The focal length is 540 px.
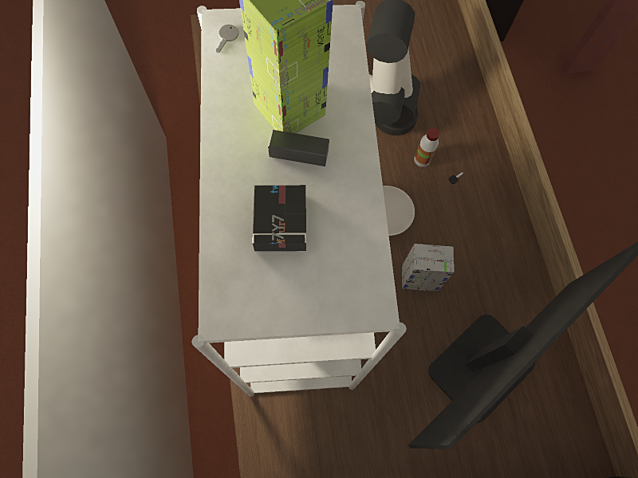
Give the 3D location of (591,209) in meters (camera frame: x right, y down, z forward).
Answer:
(1.102, -0.118, 2.186)

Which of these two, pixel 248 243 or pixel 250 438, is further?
pixel 250 438

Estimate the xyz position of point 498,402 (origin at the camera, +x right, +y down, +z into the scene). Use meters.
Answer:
(0.415, 0.379, 1.251)

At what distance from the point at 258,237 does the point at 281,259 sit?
43mm

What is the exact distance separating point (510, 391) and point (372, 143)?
81.6cm

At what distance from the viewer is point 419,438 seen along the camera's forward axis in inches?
42.96

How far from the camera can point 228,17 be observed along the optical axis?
0.789m

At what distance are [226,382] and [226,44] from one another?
139.3cm

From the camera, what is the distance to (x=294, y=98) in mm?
649

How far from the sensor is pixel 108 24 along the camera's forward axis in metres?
1.562

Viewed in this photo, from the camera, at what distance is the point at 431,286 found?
4.311 feet

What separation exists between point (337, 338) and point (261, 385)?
0.467 m

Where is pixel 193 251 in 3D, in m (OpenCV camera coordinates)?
(-0.483, 0.048, 2.078)

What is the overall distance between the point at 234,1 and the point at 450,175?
159.8cm

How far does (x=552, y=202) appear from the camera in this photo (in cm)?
132.2

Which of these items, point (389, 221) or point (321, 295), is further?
point (389, 221)

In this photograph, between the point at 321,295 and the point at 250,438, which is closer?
the point at 321,295

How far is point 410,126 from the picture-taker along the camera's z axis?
1486 mm

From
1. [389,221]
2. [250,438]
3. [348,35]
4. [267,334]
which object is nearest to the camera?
[267,334]

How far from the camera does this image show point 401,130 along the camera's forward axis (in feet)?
4.865

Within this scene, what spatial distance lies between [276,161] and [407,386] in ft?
2.513

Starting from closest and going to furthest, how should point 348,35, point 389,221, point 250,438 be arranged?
1. point 348,35
2. point 250,438
3. point 389,221

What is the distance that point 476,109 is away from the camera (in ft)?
5.083
